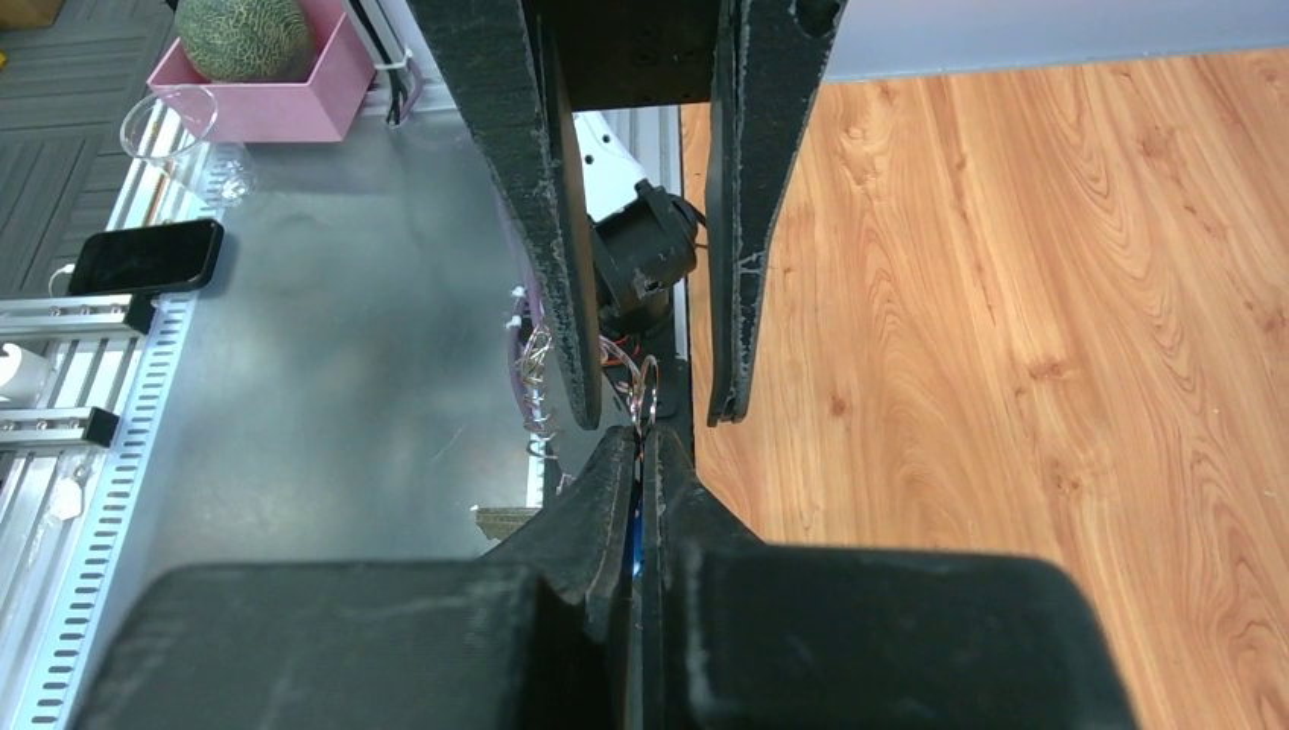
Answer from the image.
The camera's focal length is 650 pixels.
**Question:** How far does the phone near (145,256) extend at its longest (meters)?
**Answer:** 0.149 meters

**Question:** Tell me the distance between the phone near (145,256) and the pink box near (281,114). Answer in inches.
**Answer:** 7.5 inches

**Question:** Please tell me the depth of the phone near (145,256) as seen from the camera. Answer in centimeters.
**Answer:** 63.1 centimeters

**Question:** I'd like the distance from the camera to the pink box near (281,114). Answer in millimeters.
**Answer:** 644 millimeters

